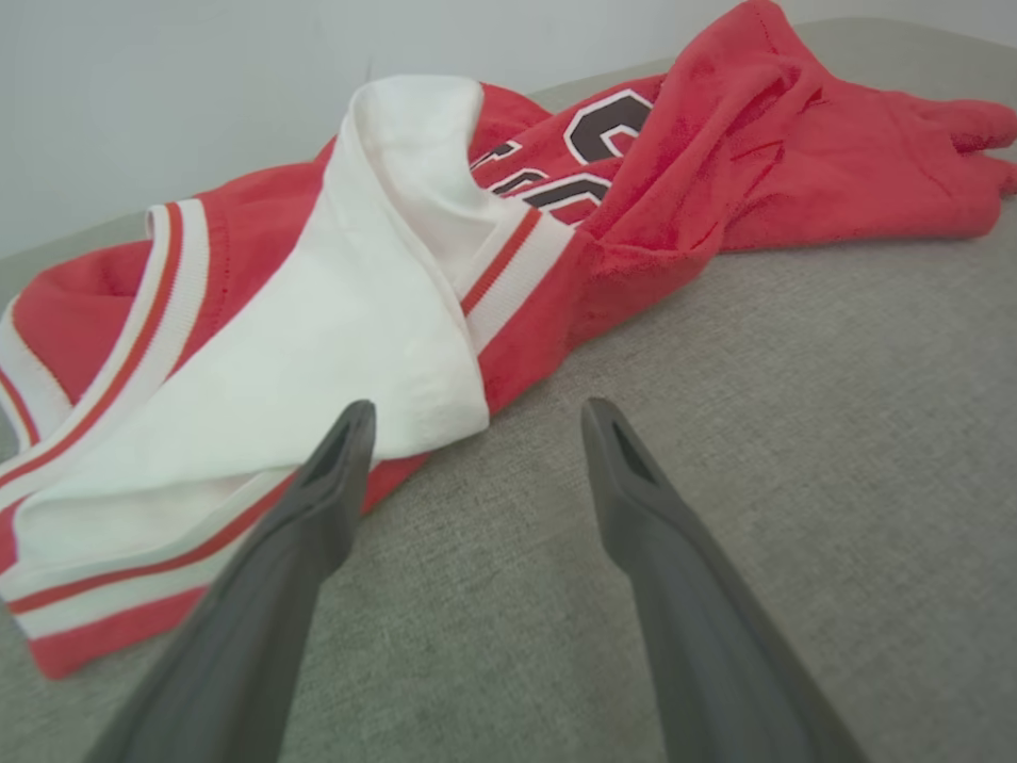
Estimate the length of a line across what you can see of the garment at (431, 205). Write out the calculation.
True size ~ 9.3 cm
Endpoints: (372, 84), (522, 391)
Size in the image = sqrt((522 - 372)**2 + (391 - 84)**2) = 342 px
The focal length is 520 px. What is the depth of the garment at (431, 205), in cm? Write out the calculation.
Distance from the camera = focal length * true size / size in the image = 520 * 9.3 / 342 = 14.1 cm
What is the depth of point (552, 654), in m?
0.12
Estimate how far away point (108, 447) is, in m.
0.12
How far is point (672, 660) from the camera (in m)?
0.07
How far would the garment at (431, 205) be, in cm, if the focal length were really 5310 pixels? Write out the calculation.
Distance from the camera = focal length * true size / size in the image = 5310 * 9.3 / 342 = 144.4 cm
